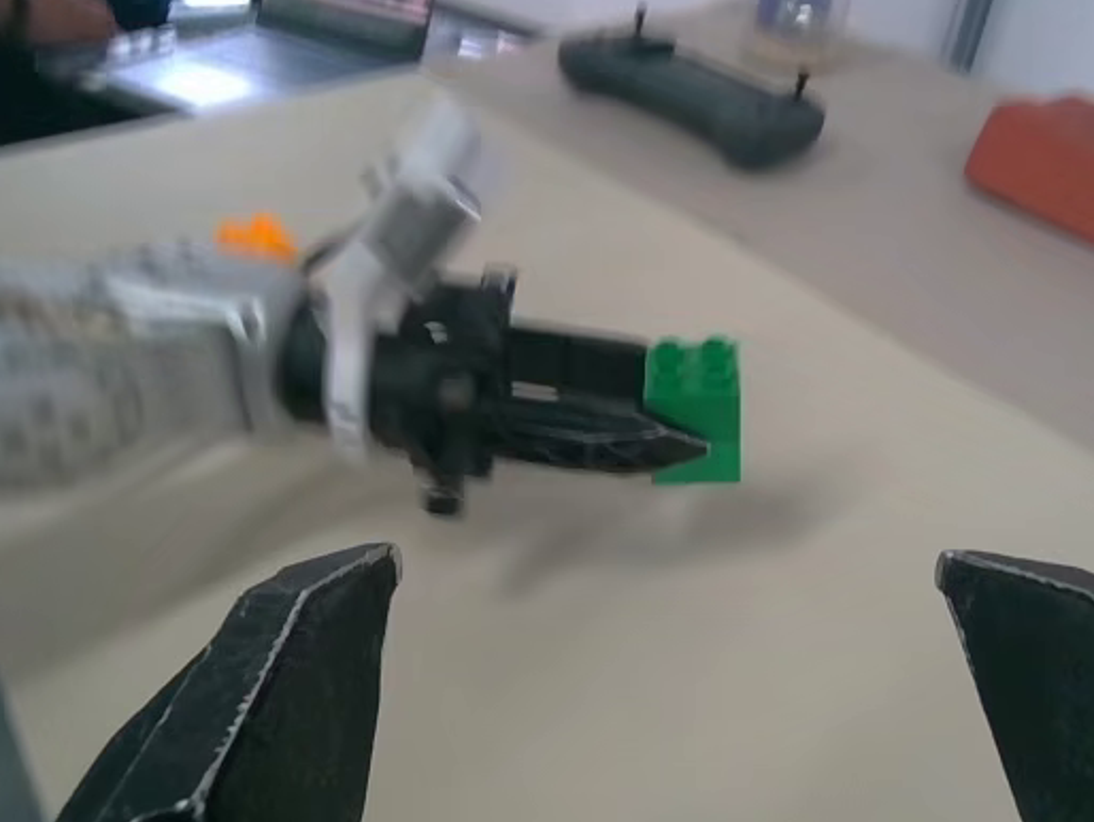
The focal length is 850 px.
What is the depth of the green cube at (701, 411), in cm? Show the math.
Actual size ≈ 3.1 cm
Opposite edges: (648, 411), (739, 411)
Apparent size = 739 − 648 = 91 px
Depth = focal length × actual size / apparent size = 850 × 3.1 / 91 = 29.0 cm
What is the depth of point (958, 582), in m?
0.097
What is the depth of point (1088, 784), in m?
0.074
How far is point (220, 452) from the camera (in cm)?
33.3
